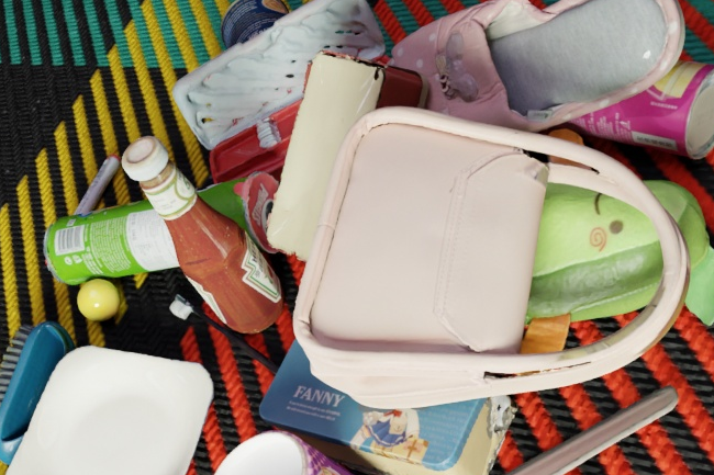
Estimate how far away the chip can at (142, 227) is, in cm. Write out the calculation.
Opposite edges: (45, 259), (269, 210)
True span across the line of sight: about 21.2 cm
Span in pixels = sqrt((269 - 45)^2 + (259 - 210)^2) = 229 px
Focal length: about 1010 px
Depth = focal length * true span / span in pixels = 1010 * 21.2 / 229 = 93.5 cm
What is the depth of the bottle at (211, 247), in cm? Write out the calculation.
Opposite edges: (153, 136), (264, 330)
True span across the line of sight: about 18.0 cm
Span in pixels = sqrt((264 - 153)^2 + (330 - 136)^2) = 224 px
Depth = focal length * true span / span in pixels = 1010 * 18.0 / 224 = 81.2 cm
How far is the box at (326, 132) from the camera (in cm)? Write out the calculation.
Opposite edges: (360, 59), (306, 260)
True span across the line of sight: about 17.0 cm
Span in pixels = sqrt((360 - 306)^2 + (260 - 59)^2) = 208 px
Depth = focal length * true span / span in pixels = 1010 * 17.0 / 208 = 82.5 cm
